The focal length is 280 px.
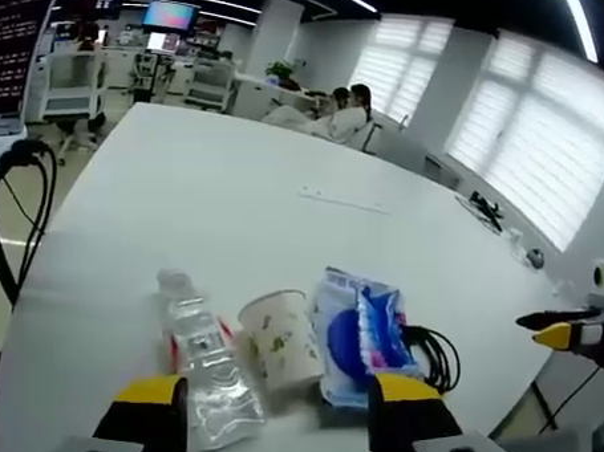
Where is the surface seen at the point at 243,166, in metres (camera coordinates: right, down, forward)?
(-0.134, -0.141, 0.636)

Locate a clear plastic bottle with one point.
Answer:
(206,370)

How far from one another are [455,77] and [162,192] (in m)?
3.550

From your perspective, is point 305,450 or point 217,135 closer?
point 305,450

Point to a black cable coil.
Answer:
(437, 355)

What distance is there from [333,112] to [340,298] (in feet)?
8.054

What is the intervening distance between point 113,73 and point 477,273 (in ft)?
16.308

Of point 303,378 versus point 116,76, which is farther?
point 116,76

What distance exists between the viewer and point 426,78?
3.097m

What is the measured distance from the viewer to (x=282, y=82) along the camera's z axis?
135.12 inches

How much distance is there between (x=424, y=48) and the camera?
310.3 centimetres

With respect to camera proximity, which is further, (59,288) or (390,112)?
(390,112)

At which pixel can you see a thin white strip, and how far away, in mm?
(340, 200), 676 mm

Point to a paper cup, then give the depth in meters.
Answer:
(280, 339), 0.221 meters

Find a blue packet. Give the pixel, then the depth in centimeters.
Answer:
(359, 334), 29.0 centimeters

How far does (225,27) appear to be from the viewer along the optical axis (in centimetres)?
541.4

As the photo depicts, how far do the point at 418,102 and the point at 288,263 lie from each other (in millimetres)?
3620

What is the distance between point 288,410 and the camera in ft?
0.717

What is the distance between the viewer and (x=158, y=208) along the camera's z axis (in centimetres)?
39.0

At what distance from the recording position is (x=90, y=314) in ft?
0.688

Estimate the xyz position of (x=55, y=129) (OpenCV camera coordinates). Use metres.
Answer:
(-2.585, -1.153, 2.009)

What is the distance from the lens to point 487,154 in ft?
7.779
